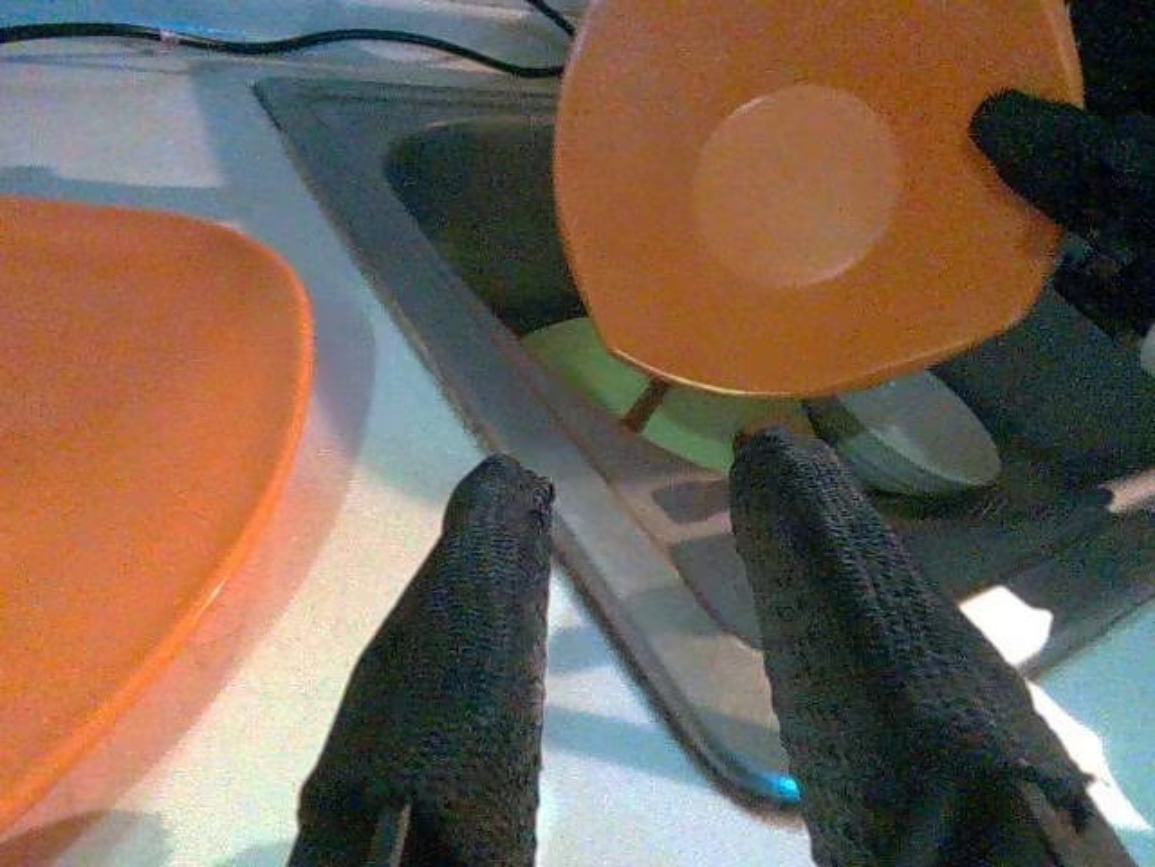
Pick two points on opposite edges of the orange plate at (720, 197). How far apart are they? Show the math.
Real span: about 14.6 cm
Edge pixels: (558, 197), (1015, 197)
Span in pixels = 1015 - 558 = 457 px
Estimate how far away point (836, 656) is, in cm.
6.7
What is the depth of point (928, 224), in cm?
24.3
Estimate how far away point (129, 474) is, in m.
0.153
